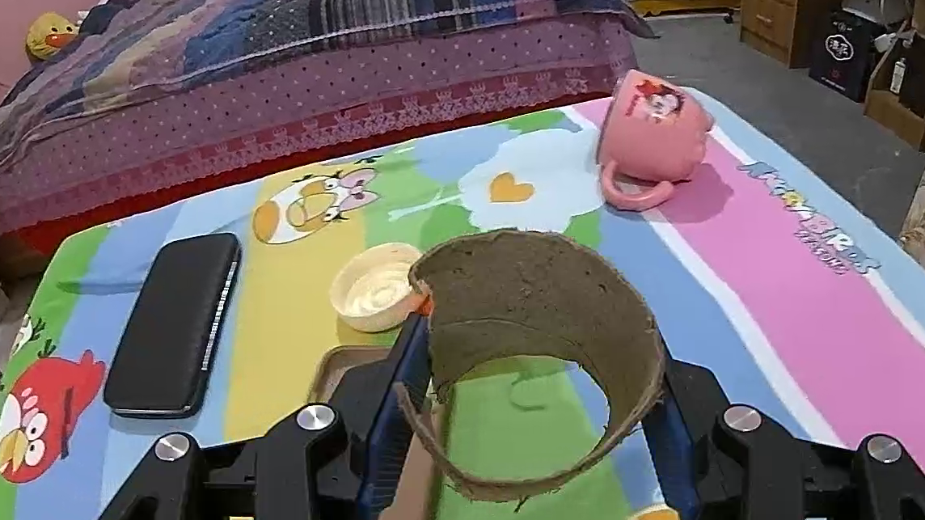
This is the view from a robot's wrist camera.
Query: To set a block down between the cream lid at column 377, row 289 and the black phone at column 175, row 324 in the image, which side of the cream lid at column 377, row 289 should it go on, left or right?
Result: left
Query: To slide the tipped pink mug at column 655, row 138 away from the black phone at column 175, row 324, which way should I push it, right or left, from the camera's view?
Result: right
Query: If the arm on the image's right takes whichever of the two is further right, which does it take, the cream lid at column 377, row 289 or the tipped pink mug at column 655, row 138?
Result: the tipped pink mug
